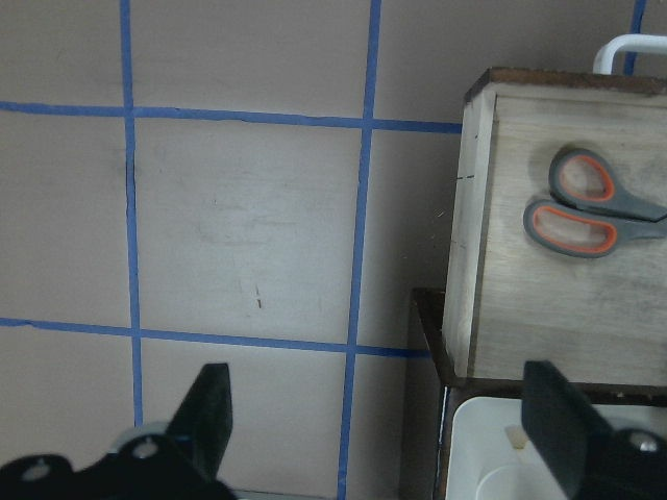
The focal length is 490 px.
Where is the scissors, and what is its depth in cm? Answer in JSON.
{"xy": [598, 216], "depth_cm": 36.0}
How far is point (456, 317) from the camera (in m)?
0.35
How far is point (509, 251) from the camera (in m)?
0.37
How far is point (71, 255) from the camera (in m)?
0.53
